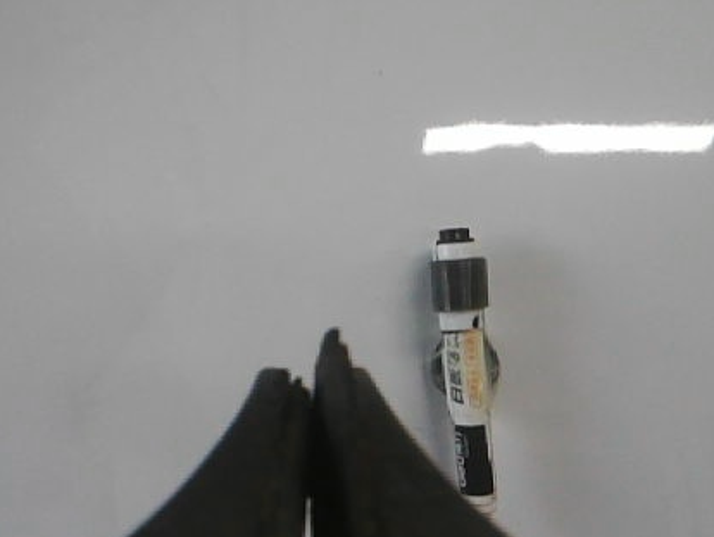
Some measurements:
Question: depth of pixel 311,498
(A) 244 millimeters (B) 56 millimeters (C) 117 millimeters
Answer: C

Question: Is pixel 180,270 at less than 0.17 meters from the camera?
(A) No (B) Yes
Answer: A

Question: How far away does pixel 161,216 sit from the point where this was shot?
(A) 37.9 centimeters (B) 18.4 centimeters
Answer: A

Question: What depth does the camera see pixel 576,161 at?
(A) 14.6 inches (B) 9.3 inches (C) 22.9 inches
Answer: A

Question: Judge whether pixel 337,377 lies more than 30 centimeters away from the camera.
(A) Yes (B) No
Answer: B

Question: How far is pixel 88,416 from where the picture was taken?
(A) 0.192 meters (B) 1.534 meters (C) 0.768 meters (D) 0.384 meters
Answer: D

